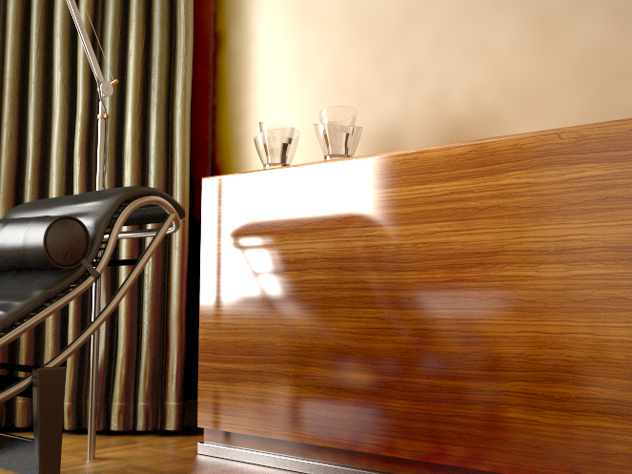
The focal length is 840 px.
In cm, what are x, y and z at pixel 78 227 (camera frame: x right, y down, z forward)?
(-58, -2, 208)

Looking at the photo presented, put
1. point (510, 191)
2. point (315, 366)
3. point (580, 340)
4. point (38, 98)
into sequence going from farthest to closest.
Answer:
1. point (38, 98)
2. point (315, 366)
3. point (510, 191)
4. point (580, 340)

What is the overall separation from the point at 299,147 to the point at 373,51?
0.46 metres

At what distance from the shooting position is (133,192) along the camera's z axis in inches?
86.9

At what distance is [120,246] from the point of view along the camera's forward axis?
126 inches

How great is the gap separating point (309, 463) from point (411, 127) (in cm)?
112

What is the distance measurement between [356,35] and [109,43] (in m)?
0.99

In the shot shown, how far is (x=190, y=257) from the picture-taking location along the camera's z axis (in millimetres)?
3425

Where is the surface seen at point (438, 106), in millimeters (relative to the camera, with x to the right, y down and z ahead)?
(402, -427, 2725)

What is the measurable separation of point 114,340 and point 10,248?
1.16 meters

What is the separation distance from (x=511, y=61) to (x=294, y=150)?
757mm

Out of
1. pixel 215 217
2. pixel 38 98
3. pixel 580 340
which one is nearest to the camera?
pixel 580 340

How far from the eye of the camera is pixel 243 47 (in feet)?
11.0

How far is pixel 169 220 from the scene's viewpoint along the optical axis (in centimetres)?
228

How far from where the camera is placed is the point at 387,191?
230 cm

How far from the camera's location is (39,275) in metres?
2.14

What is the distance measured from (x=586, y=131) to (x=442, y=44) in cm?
92

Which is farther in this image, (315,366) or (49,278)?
(315,366)

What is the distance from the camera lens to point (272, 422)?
2538mm

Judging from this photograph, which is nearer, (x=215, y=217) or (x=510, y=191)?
(x=510, y=191)

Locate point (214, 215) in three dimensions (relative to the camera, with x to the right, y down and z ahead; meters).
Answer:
(-0.33, -0.07, 2.76)

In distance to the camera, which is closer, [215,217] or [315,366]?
[315,366]

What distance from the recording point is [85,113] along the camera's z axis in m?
3.23
